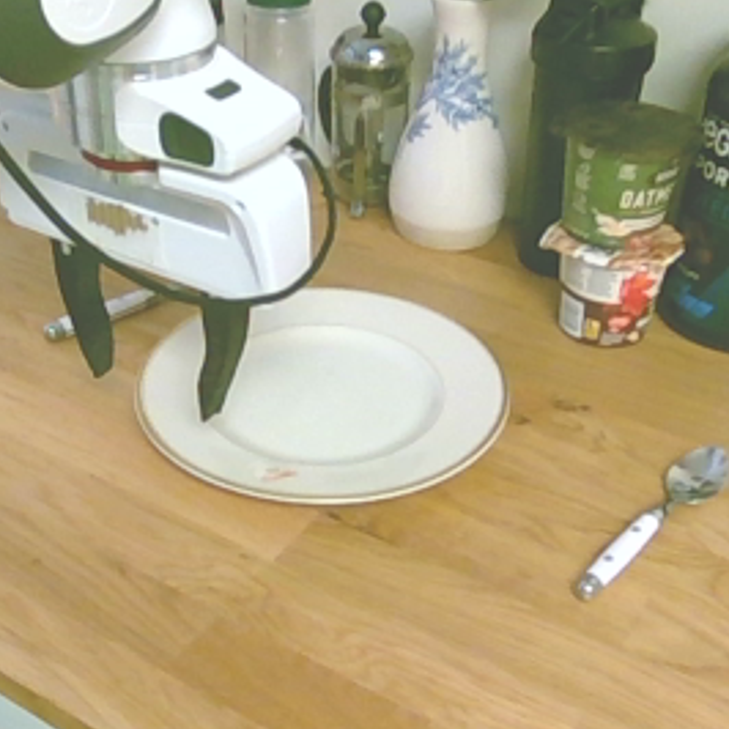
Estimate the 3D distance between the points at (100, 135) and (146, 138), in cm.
2.6
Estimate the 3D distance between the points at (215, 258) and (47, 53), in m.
0.16
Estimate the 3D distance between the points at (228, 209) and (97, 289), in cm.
14.3
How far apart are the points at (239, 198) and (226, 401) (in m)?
0.16
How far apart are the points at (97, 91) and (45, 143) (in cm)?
8.5
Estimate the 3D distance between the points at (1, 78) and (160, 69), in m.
0.10
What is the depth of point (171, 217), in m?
0.57
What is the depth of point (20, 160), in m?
0.61
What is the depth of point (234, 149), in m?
0.51
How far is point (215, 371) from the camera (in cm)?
63.0
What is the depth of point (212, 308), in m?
0.60
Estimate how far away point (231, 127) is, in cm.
51.6
